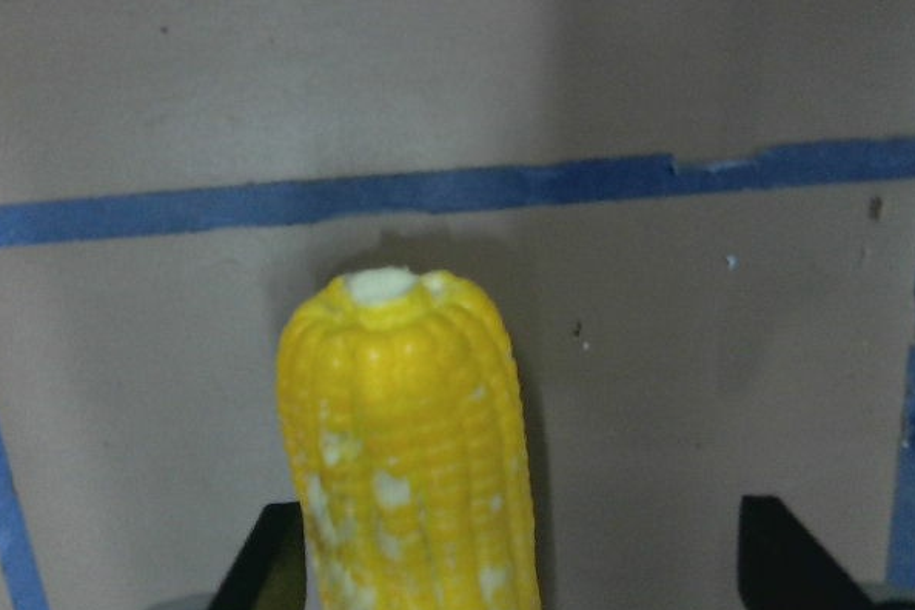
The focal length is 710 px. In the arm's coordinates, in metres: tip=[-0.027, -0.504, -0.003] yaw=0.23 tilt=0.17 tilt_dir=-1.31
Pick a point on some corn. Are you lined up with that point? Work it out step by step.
Corn: at (399, 396)
Spot straight below the gripper: (515, 517)
Gap right in the picture ≈ -0.024 m
Gap up in the picture ≈ 0.037 m
Picture right, in the arm's axes = (cos(yaw), sin(yaw)) = (cos(0.23), sin(0.23)) = (0.974, 0.228)
Picture up, in the arm's axes = (-sin(yaw), cos(yaw)) = (-0.228, 0.974)
Move = gap right × picture right + gap up × picture up = -0.024 × (0.974, 0.228) + 0.037 × (-0.228, 0.974) = (-0.032, 0.031) m
Goal = tip + move = (-0.027, -0.504) + (-0.032, 0.031) = (-0.059, -0.473) m
Length of the move = √((-0.032)² + 0.031²) = 0.045 m
Lined up (within 0.02 m)? 0.045 ≥ 0.02, so no
